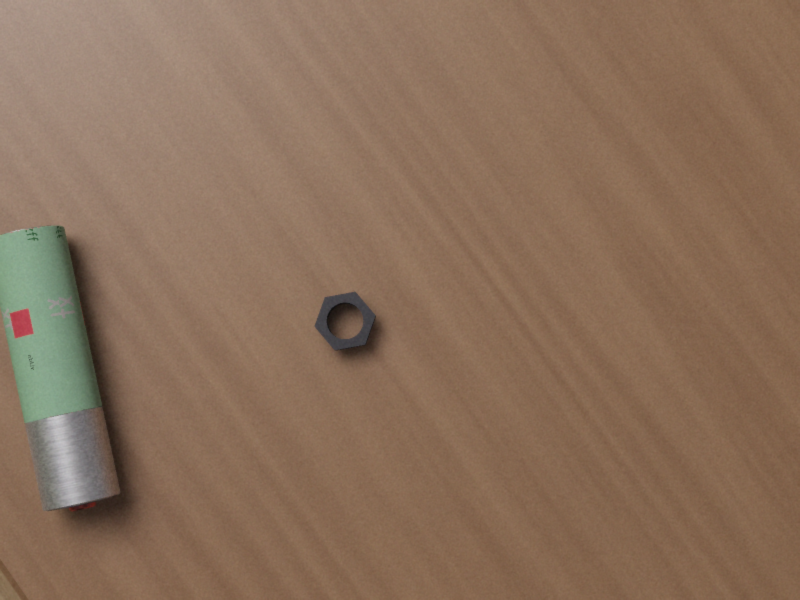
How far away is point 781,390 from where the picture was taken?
38.7cm

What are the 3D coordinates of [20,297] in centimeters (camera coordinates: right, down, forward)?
(-8.8, -0.1, 37.1)

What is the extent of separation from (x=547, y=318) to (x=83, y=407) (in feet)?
0.37

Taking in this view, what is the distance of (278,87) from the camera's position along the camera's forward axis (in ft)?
1.28

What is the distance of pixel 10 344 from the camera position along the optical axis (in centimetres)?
37.5

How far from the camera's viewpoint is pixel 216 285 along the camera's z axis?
1.278 ft

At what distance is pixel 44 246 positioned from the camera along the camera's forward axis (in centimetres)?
37.3

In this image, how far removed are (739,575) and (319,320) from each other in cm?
11.7

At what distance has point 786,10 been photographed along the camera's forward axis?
1.285 feet

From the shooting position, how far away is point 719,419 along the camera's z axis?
0.39 m

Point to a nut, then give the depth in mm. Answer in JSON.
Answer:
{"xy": [325, 314], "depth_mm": 382}

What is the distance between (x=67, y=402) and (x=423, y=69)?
0.12 m

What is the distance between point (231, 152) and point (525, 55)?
0.07 meters

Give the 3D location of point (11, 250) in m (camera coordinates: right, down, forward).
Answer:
(-0.090, -0.011, 0.372)

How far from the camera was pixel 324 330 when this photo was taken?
0.38 meters
